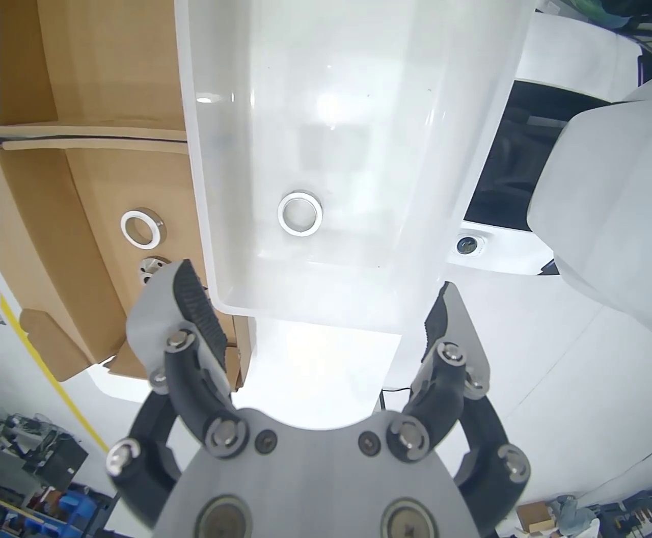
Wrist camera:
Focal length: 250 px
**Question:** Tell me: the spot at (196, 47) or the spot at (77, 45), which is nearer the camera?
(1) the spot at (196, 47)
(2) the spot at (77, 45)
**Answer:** (1) the spot at (196, 47)

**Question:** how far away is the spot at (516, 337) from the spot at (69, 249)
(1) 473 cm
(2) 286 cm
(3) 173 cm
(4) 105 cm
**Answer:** (3) 173 cm

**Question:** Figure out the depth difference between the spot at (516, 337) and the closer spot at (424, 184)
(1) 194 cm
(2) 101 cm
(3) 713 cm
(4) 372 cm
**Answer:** (2) 101 cm

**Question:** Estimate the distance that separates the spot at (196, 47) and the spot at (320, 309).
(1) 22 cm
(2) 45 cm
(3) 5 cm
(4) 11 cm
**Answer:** (1) 22 cm

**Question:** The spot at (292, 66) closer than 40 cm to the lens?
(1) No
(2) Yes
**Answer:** (2) Yes

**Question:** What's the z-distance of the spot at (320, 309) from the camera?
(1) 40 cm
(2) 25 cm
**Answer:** (2) 25 cm

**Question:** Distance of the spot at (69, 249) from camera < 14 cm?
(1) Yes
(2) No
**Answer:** (2) No

